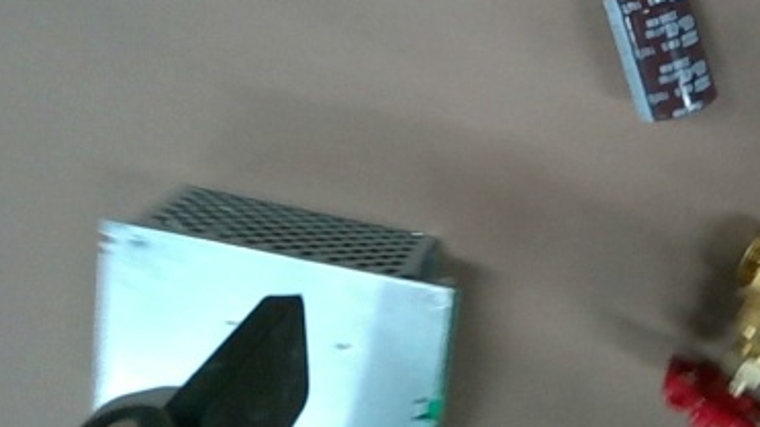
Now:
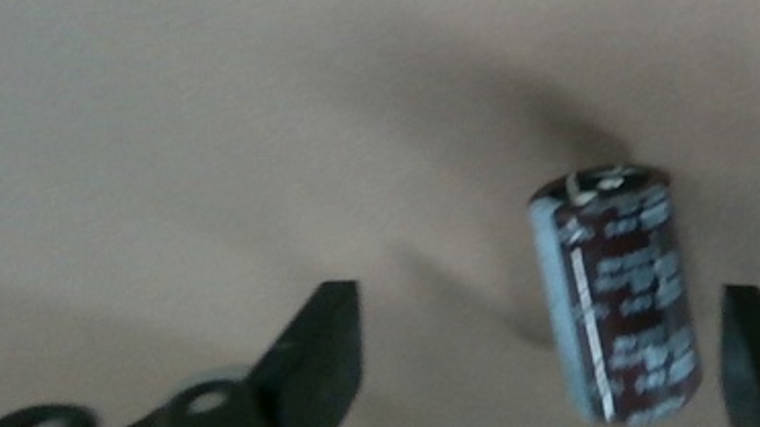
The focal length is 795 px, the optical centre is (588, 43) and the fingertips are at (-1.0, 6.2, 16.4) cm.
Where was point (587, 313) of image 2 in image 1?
[642, 53]
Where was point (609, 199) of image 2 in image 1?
out of view
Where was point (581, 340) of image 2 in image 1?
[640, 71]
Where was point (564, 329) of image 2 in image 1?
[631, 68]
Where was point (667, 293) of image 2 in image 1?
[688, 38]
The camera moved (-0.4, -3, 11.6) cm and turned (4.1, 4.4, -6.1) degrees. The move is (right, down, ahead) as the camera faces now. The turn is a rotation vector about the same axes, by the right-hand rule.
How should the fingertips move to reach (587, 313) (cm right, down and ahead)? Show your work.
Same point in image 1: (642, 53)
Lens distortion: small
With the camera's turn undone = (642, 53) rotated by (-4.1, -4.4, 6.1) degrees = (577, 112)
Parallax in y = 112 - 313 = -201 px
Pixels from centre = 112 - 43 = 69 px
Depth = (focal length · move down - pixels from centre · move ahead) / parallax = (795 · (-3) - 69 · 11.6) / (-201) = (-2385 - 800.4) / (-201) = -3185.4 / (-201) = 15.8 cm
Right of the camera = (x - centre x) · depth / focal length = (587 - 588) · 15.8 / 795 = 0.0 cm
Down from the camera = (y - centre y) · depth / focal length = (313 - 43) · 15.8 / 795 = 5.4 cm
From the fingertips = (right, down, depth) - fingertips = (0.0, 5.4, 15.8) - (-1.0, 6.2, 16.4) = (1.0, -0.8, -0.6) cm
Is that point where the fingertips would close? yes
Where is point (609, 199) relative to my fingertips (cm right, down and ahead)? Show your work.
Same point in image 1: out of view, so can't triangulate
Estimated depth ≈ 15.8 cm
Right of the camera = (x - centre x) · depth / focal length = (609 - 588) · 15.8 / 795 = 0.4 cm
Down from the camera = (y - centre y) · depth / focal length = (199 - 43) · 15.8 / 795 = 3.1 cm
From the fingertips = (right, down, depth) - fingertips = (0.4, 3.1, 15.8) - (-1.0, 6.2, 16.4) = (1.4, -3.1, -0.6) cm
Is that point where the fingertips would close? no
